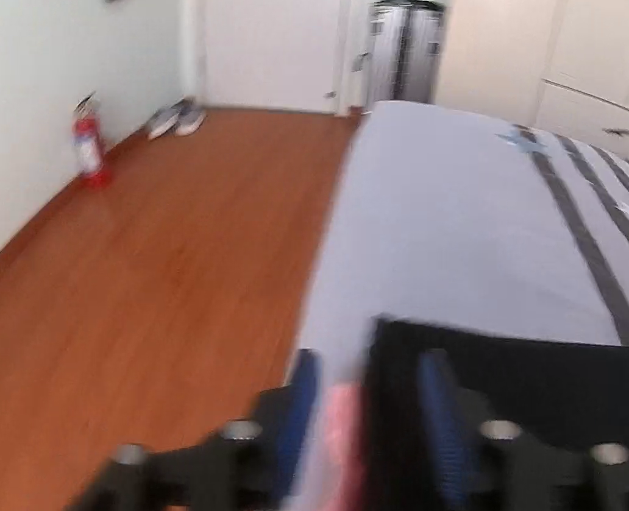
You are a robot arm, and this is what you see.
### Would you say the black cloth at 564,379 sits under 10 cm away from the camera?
no

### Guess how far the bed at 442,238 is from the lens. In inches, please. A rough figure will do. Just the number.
14

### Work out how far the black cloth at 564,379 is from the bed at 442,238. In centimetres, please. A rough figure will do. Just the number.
21

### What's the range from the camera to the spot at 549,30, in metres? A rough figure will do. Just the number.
0.92

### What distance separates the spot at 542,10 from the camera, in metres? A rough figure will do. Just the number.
0.88

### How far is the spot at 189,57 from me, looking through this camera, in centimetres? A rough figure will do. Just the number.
173

